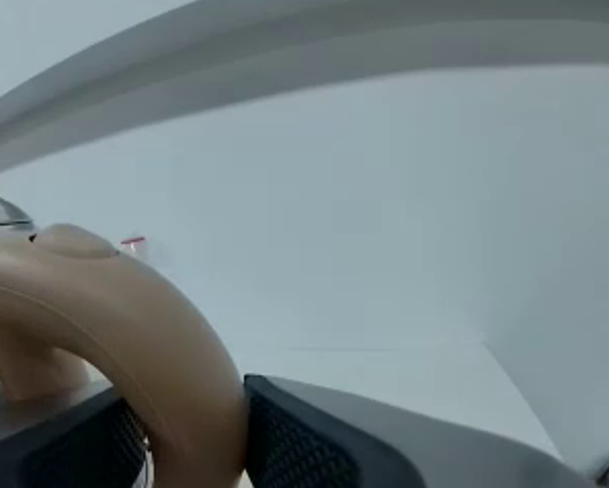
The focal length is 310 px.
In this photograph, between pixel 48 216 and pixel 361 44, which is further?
pixel 48 216

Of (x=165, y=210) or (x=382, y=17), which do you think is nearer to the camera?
(x=382, y=17)

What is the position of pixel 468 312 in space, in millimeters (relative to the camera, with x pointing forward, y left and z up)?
(623, -331, -134)

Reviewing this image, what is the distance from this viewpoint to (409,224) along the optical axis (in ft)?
1.968

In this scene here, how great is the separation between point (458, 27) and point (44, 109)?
39.53 inches

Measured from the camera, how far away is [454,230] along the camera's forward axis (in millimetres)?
593

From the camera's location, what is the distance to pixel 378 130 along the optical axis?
1.867 ft

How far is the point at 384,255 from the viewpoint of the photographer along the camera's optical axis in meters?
0.617

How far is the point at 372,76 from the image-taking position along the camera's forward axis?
54.9 centimetres

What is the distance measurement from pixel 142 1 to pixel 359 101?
43.9 cm

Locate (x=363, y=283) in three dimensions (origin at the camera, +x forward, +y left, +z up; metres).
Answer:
(0.633, -0.118, -0.078)

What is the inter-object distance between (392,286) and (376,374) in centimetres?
17.0

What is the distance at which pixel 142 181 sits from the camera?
24.88 inches

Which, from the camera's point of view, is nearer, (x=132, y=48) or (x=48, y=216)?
(x=132, y=48)

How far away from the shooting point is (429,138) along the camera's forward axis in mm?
563

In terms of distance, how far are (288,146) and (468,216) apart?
1.185 feet

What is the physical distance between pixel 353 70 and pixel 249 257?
420 millimetres

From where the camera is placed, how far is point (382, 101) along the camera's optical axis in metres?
0.557

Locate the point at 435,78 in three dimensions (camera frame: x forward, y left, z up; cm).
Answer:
(53.9, -25.3, 29.1)

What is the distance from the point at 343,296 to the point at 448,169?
0.309 metres

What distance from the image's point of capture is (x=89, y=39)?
431 mm
